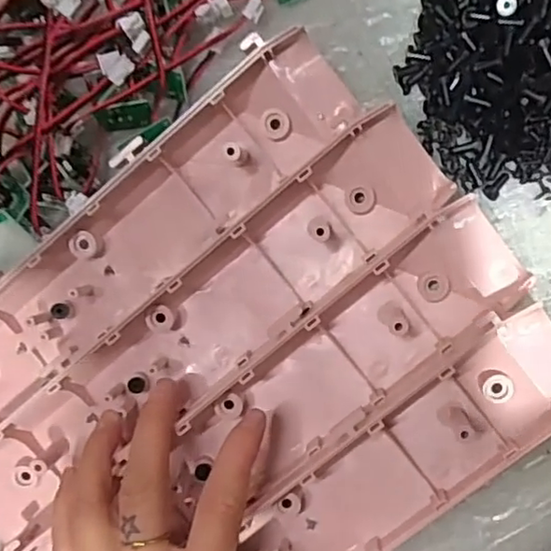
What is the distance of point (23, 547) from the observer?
285mm

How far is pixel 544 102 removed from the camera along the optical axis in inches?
9.87

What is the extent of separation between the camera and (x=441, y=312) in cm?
26.5

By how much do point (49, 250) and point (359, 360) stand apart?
15.1 centimetres

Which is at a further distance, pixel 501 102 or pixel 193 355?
pixel 193 355

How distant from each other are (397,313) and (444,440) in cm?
6.0

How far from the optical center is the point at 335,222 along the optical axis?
28.4 centimetres

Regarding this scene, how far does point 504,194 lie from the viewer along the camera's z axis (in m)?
0.266

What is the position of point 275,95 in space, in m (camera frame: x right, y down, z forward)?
(0.002, -0.079, 0.290)

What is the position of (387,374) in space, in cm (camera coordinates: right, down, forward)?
(5.1, 4.5, 27.1)

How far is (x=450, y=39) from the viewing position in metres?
0.272

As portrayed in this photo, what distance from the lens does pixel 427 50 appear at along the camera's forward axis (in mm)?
277

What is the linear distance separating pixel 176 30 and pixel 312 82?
0.222ft

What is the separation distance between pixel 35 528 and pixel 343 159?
229 millimetres

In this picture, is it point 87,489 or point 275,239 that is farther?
point 275,239

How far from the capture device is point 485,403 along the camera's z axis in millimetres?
255

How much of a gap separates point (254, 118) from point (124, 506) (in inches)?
7.06

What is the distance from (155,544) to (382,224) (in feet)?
0.544

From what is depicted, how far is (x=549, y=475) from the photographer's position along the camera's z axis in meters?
0.248

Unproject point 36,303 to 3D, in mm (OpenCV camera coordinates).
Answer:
(-116, 16, 319)
